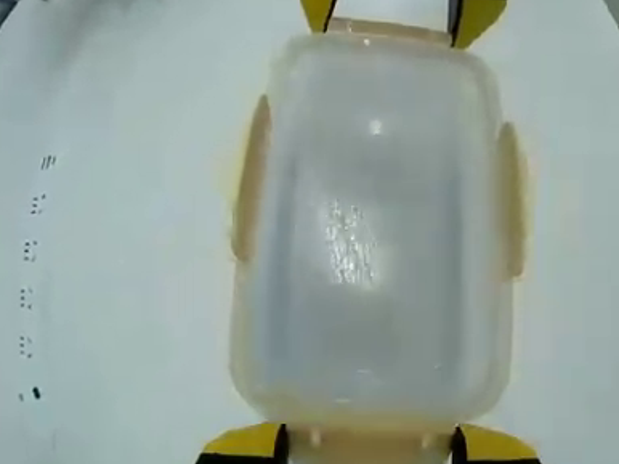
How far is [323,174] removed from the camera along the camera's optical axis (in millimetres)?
189

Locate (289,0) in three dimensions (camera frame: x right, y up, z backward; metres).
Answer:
(-0.028, 0.211, -0.258)

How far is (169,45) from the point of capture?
0.868 ft

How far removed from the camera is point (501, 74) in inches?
8.45

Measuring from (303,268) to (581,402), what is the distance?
20.6cm

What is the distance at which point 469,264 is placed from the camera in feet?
0.548

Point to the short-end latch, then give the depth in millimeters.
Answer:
[369, 445], 99 millimeters

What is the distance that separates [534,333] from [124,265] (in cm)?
27.8

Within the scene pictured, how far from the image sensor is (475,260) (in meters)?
0.167

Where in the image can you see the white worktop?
[72, 273]

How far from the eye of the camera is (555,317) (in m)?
0.169

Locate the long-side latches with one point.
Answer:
(249,175)

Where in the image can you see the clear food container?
[372,233]

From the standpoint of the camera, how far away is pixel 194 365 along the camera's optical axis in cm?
19.4

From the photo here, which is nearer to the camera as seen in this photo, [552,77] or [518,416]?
[518,416]

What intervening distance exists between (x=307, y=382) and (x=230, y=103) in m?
0.194

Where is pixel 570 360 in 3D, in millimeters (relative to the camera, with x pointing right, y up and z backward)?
(167, -81, -160)

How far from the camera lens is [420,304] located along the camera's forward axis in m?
0.164

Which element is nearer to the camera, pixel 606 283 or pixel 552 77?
pixel 606 283

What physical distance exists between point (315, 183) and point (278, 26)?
16.4 centimetres
